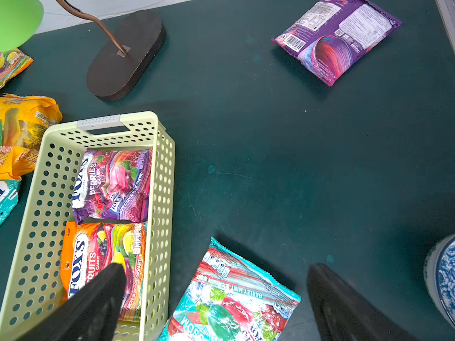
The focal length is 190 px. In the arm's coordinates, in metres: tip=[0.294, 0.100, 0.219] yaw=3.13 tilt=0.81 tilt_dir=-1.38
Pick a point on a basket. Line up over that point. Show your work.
Basket: pixel (34, 290)
Where the gripper would land: (242, 248)
Gap right in the image ≈ -0.320 m
Gap up in the image ≈ -0.063 m
Image right, in the arm's axes = (cos(yaw), sin(yaw)) = (cos(3.13), sin(3.13)) = (-1.000, 0.012)
Image up, in the arm's axes = (-sin(yaw), cos(yaw)) = (-0.012, -1.000)
Move = gap right * image right + gap up * image up = -0.320 * (-1.000, 0.012) + (-0.063) * (-0.012, -1.000) = (0.321, 0.059) m
Goal = tip + move = (0.294, 0.100) + (0.321, 0.059) = (0.615, 0.159) m
Length of the move = sqrt(0.321^2 + 0.059^2) = 0.326 m
Lined up to begin with (within 0.02 m)? 0.326 >= 0.02, so no
